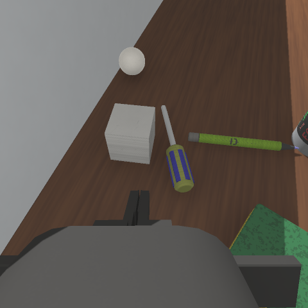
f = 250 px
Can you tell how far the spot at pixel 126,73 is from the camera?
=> About 36.9 centimeters
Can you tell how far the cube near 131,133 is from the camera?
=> About 24.8 centimeters
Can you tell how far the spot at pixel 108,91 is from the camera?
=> About 35.7 centimeters
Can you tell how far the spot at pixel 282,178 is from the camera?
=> About 27.0 centimeters
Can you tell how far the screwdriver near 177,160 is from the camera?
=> About 25.9 centimeters
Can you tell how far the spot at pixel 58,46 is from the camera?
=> About 63.4 centimeters
